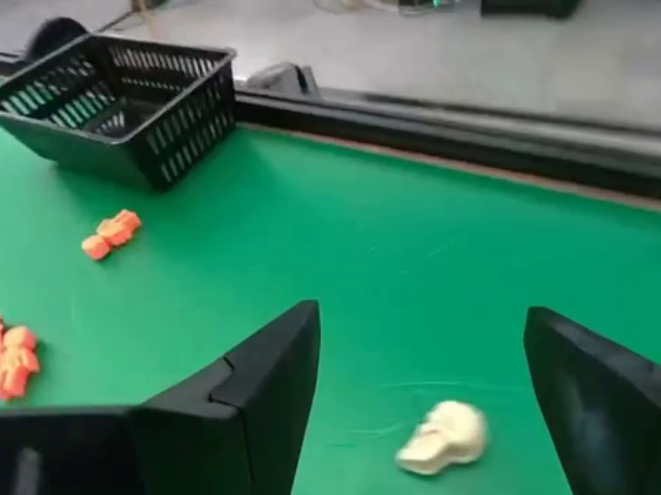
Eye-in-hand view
gripper centering move for the cream skull at <444, 439>: 13 millimetres right; 66 millimetres down
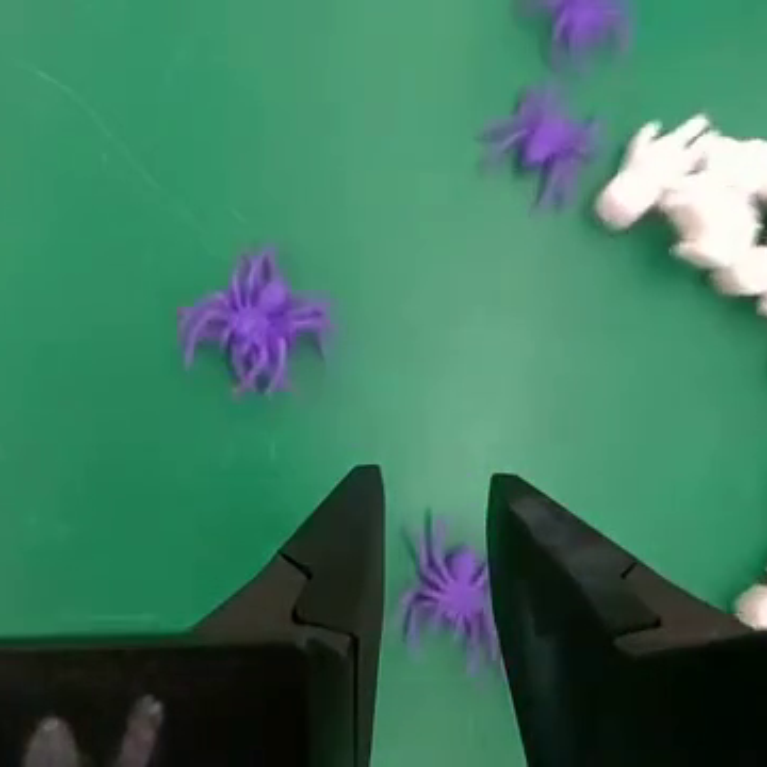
gripper centering move for the purple spider at <444, 591>: 7 millimetres right; 40 millimetres down
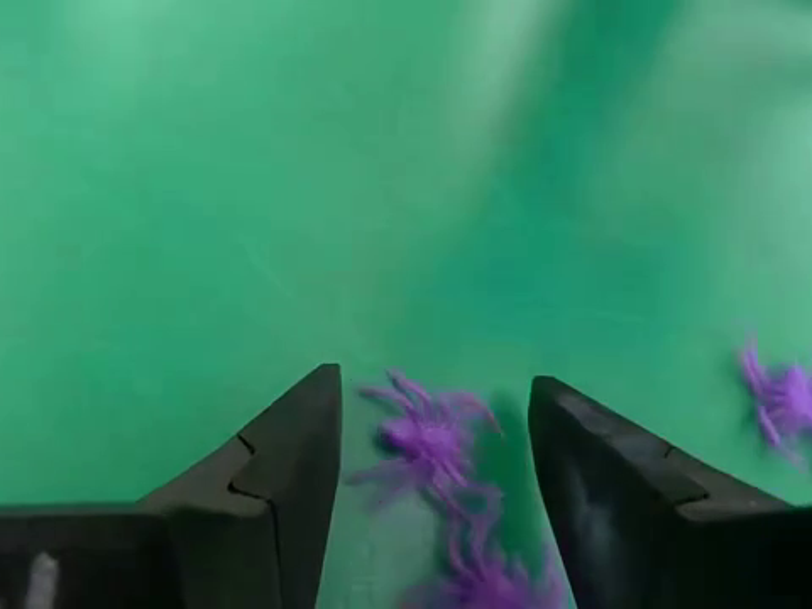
gripper centering move for the purple spider at <428, 444>: 0 millimetres left; 13 millimetres down
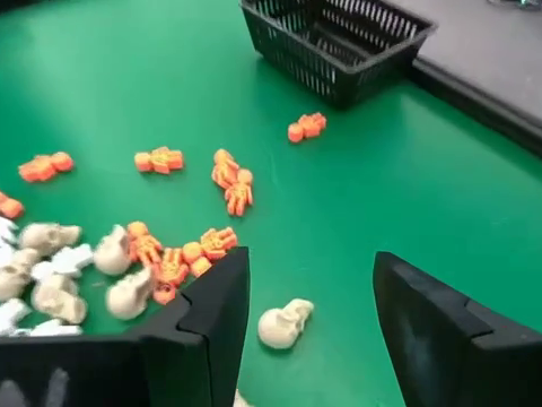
gripper centering move for the cream skull at <283, 322>: 6 millimetres left; 71 millimetres down
